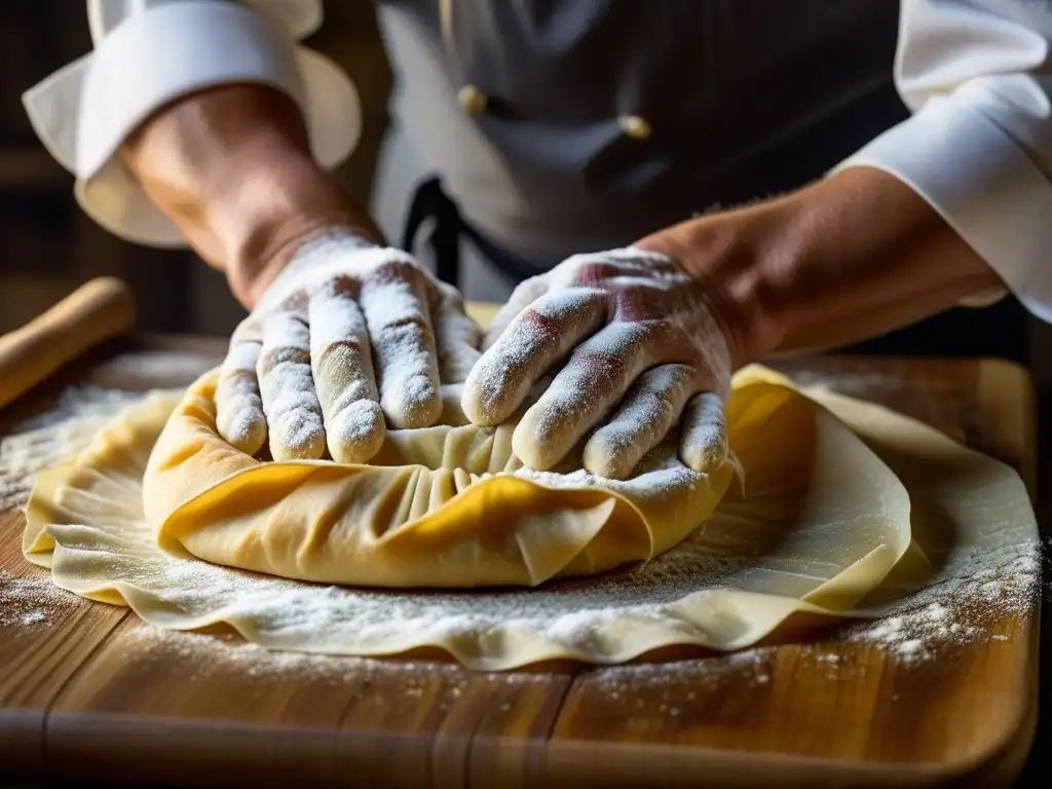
Between the surface at (535, 672) and the surface at (99, 155), what's closest to the camera? Answer: The surface at (535, 672)
Estimate how far from the lens the dough @ (627, 611) is. Answer: 0.695 m
please estimate depth for the surface at (49, 617) Answer: 0.709 m
Distance of the dough @ (627, 611) relative to the surface at (535, 672)? Answer: 0.046 m
Now find how far the surface at (99, 155) is from the surface at (49, 617). Answer: 0.348 m
From the camera's point of view, is the surface at (225, 573) more than 1.5 m away? Answer: Nope
